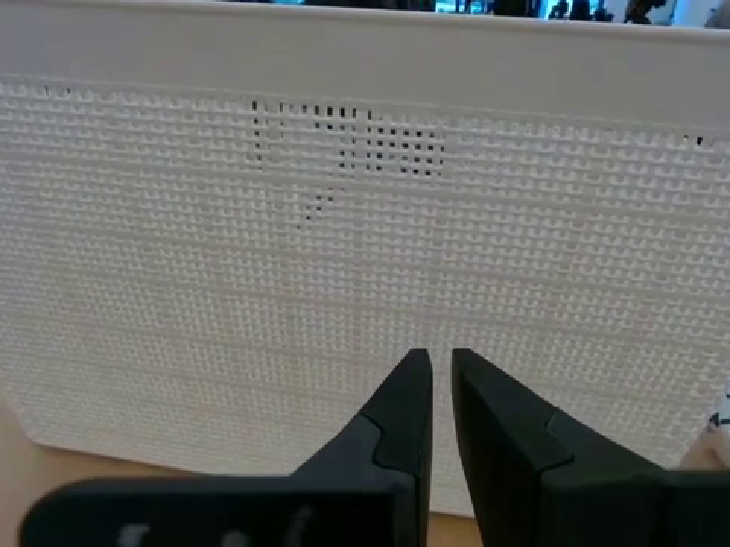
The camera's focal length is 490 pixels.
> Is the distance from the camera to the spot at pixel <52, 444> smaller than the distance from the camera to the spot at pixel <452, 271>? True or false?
False.
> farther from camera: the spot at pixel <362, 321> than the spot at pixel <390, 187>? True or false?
True.
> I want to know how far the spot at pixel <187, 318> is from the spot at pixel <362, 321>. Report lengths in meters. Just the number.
0.068
